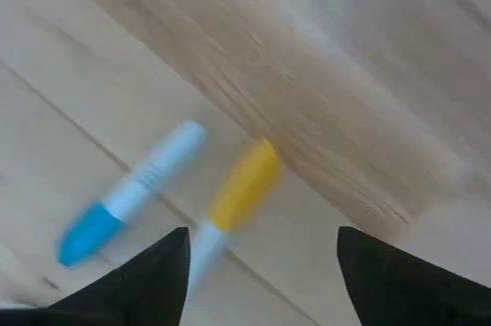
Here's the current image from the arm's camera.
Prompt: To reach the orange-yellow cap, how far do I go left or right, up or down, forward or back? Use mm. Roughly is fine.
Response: left by 3 millimetres, up by 13 millimetres, forward by 18 millimetres

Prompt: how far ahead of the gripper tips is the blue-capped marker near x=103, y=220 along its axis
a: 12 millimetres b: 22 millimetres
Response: b

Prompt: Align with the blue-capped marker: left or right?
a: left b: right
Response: a

